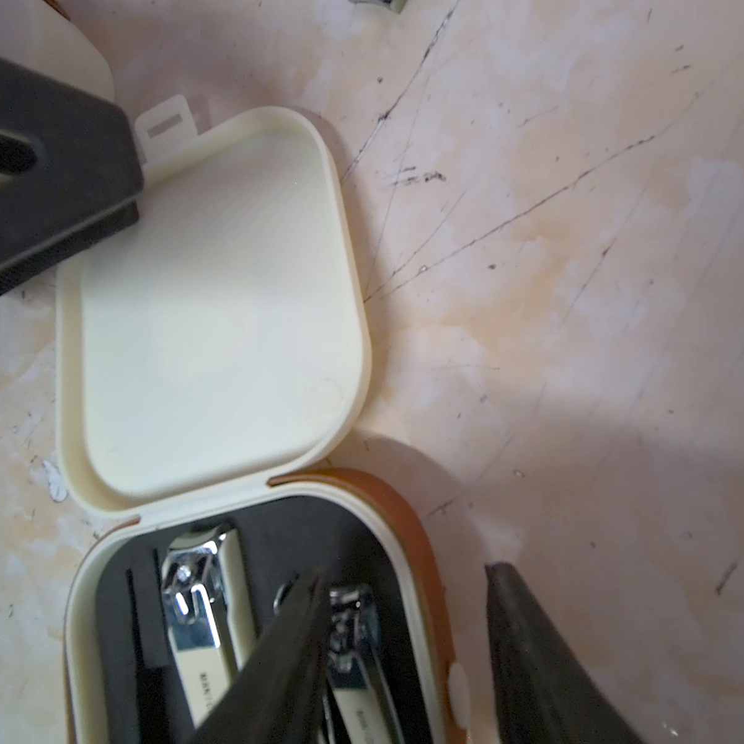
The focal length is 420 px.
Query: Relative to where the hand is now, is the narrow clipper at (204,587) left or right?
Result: left
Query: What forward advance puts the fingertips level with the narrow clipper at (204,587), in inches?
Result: 0.6 inches
